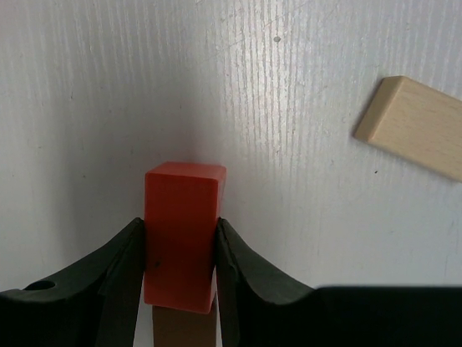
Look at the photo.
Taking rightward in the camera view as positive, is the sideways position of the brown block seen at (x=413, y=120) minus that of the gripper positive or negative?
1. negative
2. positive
2.
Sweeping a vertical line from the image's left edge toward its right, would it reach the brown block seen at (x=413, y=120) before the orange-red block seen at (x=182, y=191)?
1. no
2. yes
1.
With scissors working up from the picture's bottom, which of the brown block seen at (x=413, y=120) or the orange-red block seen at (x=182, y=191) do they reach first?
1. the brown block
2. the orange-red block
2.
